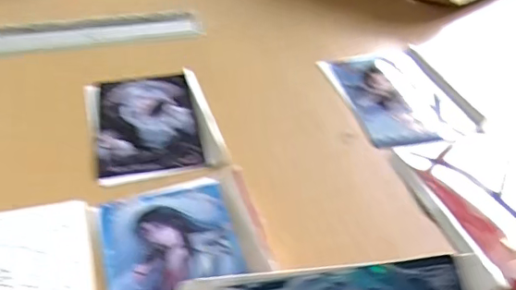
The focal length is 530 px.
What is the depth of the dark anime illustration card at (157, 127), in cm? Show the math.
Edge pixels: (91, 142), (215, 119)
Real span ≈ 13.8 cm
Span in pixels = √((215 − 91)² + (142 − 119)²) = 126 px
Depth = focal length × real span ÷ span in pixels = 530 × 13.8 ÷ 126 = 58.0 cm
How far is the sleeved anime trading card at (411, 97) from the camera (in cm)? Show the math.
Edge pixels: (317, 62), (482, 132)
Real span ≈ 21.5 cm
Span in pixels = √((482 − 317)² + (132 − 62)²) = 179 px
Depth = focal length × real span ÷ span in pixels = 530 × 21.5 ÷ 179 = 63.7 cm
